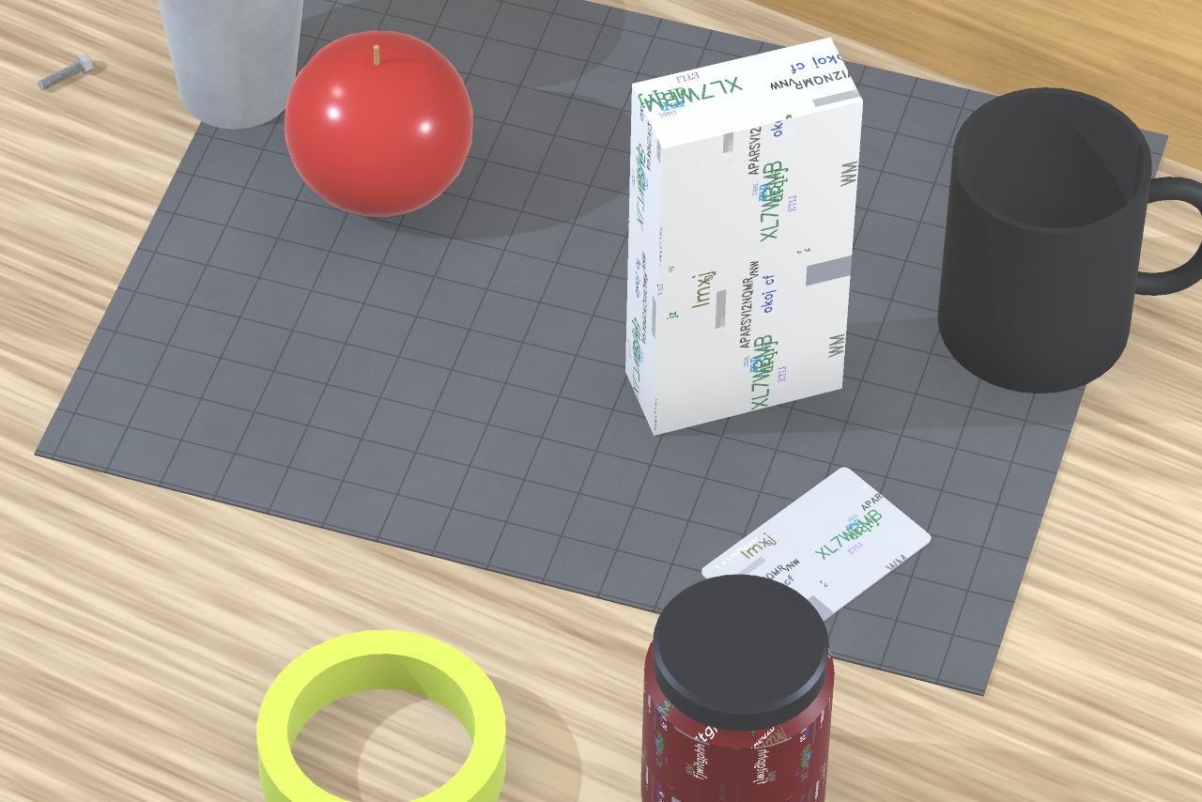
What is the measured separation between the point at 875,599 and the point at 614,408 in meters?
0.151

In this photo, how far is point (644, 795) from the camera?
2.025m

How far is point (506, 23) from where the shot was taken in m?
2.323

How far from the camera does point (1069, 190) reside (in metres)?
2.199

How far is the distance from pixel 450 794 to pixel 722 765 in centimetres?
11.9

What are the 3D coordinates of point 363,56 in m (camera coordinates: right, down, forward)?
(-0.104, -0.150, 2.202)

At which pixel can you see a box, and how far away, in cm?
(741, 234), 208.2 cm

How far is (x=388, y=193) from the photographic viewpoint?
2203 mm

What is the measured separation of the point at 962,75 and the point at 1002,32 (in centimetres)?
4.8

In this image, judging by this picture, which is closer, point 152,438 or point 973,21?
point 152,438

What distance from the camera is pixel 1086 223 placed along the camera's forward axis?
7.245 ft

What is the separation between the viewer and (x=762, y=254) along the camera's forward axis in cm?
209.6

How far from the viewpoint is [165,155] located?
2269mm

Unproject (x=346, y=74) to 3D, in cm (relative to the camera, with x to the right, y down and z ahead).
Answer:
(-11.1, -14.2, 219.7)

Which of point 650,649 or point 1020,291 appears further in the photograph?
point 1020,291

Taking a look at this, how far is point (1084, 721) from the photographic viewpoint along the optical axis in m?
2.070

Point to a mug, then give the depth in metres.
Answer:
(1049, 279), 2.125 metres

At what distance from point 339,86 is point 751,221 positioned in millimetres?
220

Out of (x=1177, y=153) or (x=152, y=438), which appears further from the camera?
(x=1177, y=153)
